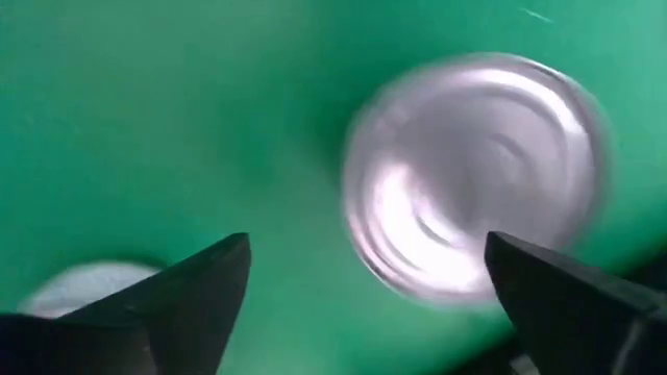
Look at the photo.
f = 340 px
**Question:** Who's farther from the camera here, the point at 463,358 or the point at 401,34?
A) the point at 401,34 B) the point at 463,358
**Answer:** B)

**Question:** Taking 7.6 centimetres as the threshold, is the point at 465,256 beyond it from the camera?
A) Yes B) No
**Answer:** A)

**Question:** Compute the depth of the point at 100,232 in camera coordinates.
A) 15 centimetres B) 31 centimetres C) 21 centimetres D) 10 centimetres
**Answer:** A)

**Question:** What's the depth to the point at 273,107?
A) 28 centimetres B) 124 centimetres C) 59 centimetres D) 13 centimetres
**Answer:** D)

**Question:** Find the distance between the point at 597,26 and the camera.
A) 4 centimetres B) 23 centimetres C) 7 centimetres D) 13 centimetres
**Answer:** D)

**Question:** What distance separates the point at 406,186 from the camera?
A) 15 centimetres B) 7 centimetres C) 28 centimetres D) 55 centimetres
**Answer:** A)

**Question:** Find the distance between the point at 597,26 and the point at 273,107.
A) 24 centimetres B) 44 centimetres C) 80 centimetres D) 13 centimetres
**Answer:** D)

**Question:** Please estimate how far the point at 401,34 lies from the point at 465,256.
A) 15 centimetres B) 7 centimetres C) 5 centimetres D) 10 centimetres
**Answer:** D)

